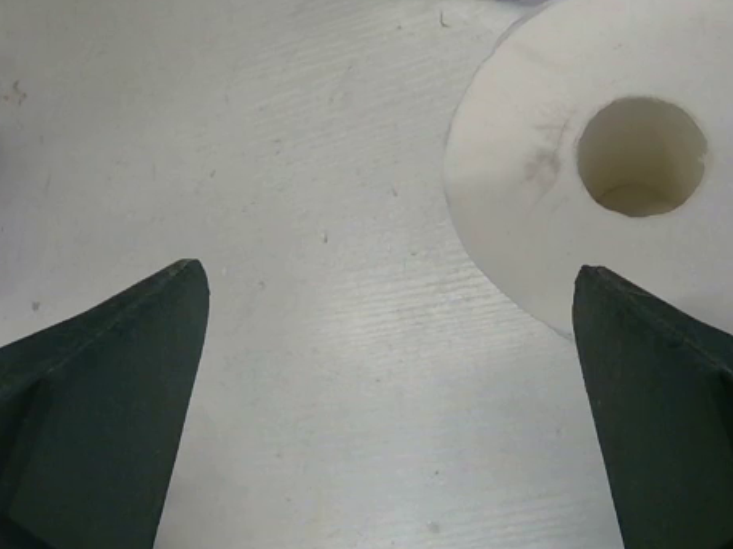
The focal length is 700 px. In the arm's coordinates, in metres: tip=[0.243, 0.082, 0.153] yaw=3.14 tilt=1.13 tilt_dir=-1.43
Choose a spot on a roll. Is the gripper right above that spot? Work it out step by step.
Roll: at (658, 146)
Going straight down, the gripper lands at: (501, 317)
Gap right in the picture ≈ 0.063 m
Gap up in the picture ≈ 0.048 m
Picture right, in the arm's axes = (cos(yaw), sin(yaw)) = (cos(3.14), sin(3.14)) = (-1.000, 0.002)
Picture up, in the arm's axes = (-sin(yaw), cos(yaw)) = (-0.002, -1.000)
Move = gap right * picture right + gap up * picture up = 0.063 * (-1.000, 0.002) + 0.048 * (-0.002, -1.000) = (-0.063, -0.048) m
Target = tip + move = (0.243, 0.082) + (-0.063, -0.048) = (0.180, 0.034) m
Distance to move = sqrt((-0.063)^2 + (-0.048)^2) = 0.079 m
Lined up (within 0.02 m)? 0.079 >= 0.02, so no
